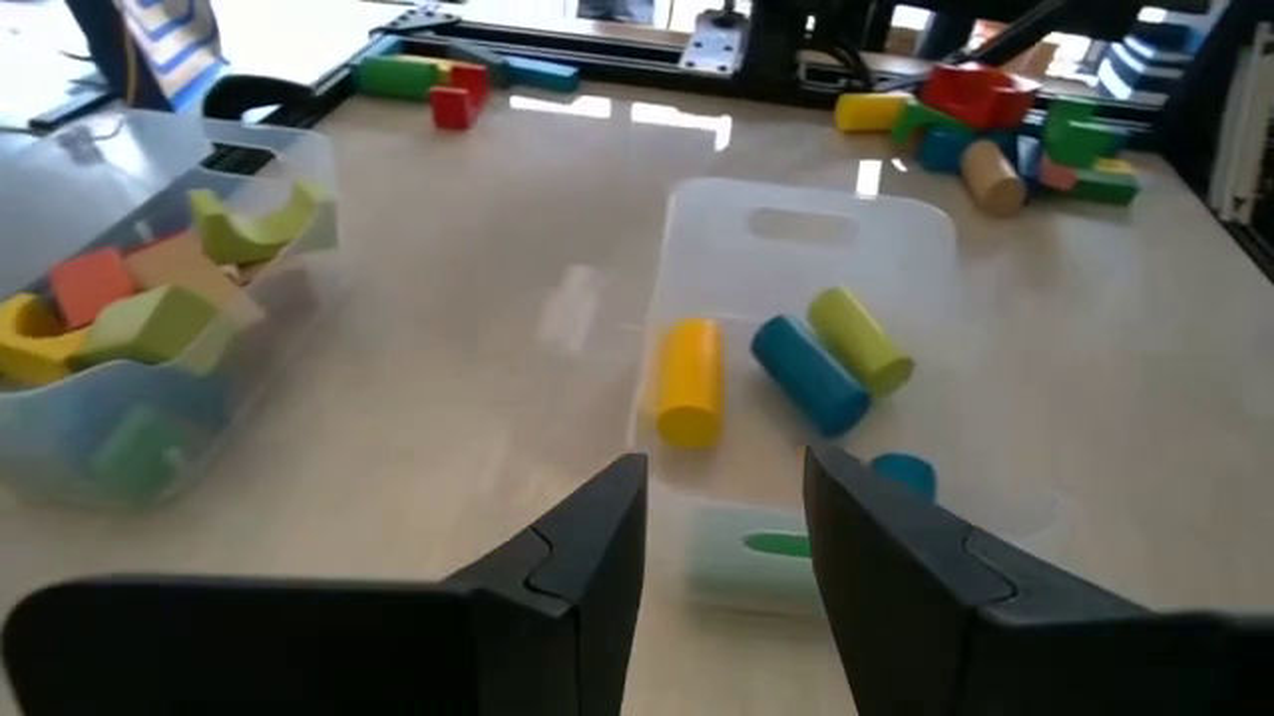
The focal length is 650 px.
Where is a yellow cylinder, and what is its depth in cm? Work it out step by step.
Location: (691, 347)
Edges: (657, 382), (723, 382)
Size in the image = 723 - 657 = 66 px
True size ≈ 3.0 cm
Depth = focal length × true size / size in the image = 650 × 3.0 / 66 = 29.5 cm
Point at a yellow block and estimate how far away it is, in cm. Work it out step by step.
Location: (868, 110)
Edges: (834, 114), (902, 111)
Size in the image = √((902 - 834)² + (114 - 111)²) = 68 px
True size ≈ 5.7 cm
Depth = focal length × true size / size in the image = 650 × 5.7 / 68 = 54.5 cm
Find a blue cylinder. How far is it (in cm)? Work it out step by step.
Location: (817, 380)
Edges: (764, 324), (855, 424)
Size in the image = √((855 - 764)² + (424 - 324)²) = 135 px
True size ≈ 6.6 cm
Depth = focal length × true size / size in the image = 650 × 6.6 / 135 = 31.8 cm
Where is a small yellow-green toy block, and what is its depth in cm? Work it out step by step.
Location: (148, 325)
Edges: (89, 327), (210, 323)
Size in the image = √((210 - 89)² + (327 - 323)²) = 121 px
True size ≈ 5.2 cm
Depth = focal length × true size / size in the image = 650 × 5.2 / 121 = 27.9 cm
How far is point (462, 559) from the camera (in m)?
0.259
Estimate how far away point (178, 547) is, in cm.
25.5
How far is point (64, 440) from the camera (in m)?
0.235
